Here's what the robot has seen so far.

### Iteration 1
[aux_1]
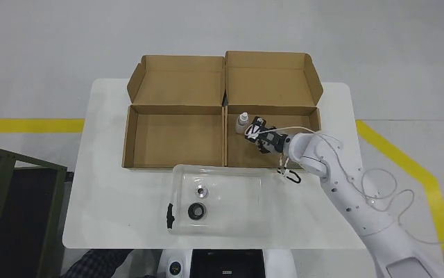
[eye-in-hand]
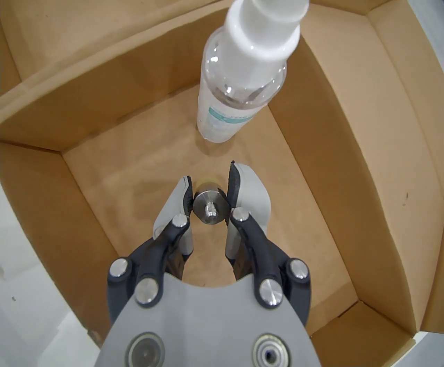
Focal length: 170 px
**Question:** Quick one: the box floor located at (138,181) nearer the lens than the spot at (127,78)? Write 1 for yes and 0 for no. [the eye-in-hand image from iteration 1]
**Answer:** 0

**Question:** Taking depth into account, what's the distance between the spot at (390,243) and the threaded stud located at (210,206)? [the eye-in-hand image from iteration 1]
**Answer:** Best guess: 5.9 inches.


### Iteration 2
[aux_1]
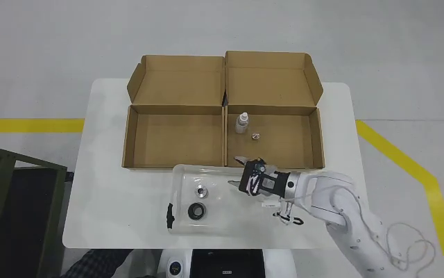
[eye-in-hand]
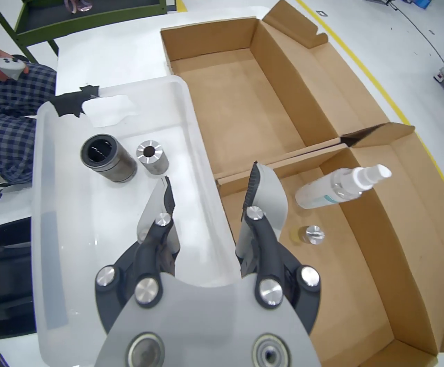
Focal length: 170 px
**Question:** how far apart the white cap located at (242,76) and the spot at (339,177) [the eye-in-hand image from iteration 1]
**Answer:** I'd say 5.1 inches.

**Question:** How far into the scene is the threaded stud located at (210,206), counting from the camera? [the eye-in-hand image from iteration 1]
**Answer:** Its depth is about 4.0 inches.


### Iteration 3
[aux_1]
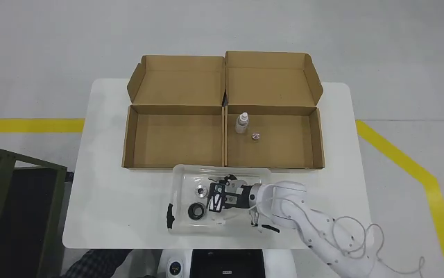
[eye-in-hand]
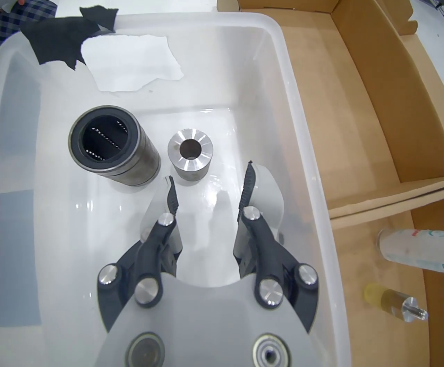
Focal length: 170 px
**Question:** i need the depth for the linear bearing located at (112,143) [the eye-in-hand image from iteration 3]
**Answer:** The camera is 6.0 inches from the linear bearing located at (112,143).

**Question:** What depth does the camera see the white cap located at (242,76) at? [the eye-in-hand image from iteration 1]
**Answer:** That's 2.4 inches.

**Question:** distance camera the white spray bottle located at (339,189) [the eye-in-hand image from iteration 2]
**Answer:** Roughly 7.4 inches.

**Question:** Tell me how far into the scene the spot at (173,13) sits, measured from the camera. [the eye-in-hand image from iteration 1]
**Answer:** Estimated at 3.9 inches.

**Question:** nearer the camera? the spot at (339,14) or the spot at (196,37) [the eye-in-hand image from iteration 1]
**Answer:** The spot at (196,37) is closer to the camera.

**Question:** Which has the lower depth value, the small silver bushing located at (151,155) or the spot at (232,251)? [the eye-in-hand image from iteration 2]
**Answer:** It's the spot at (232,251).

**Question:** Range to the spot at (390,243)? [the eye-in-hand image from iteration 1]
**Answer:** Close to 4.7 inches.

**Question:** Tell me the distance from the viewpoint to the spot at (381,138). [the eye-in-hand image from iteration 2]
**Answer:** Close to 10.4 inches.

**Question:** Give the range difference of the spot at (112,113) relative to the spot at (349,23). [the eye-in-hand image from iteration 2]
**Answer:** My estimate is -57.2 inches.

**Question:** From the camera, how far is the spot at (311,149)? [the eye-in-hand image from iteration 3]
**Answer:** Close to 3.8 inches.

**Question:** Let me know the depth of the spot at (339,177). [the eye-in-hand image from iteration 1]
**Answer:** 5.4 inches from the camera.

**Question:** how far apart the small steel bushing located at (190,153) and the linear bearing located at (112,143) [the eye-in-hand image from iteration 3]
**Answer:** The distance is about 2.8 inches.

